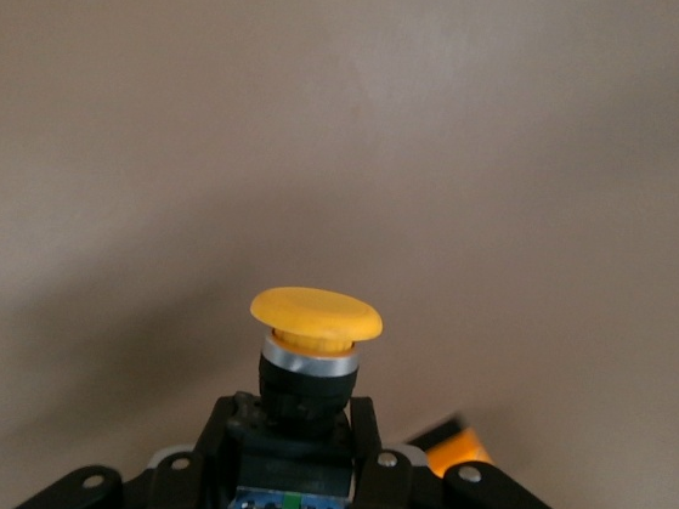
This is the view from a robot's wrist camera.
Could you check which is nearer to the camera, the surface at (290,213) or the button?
It looks like the button is nearer.
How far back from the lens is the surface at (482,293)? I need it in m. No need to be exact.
Estimated at 0.46 meters.
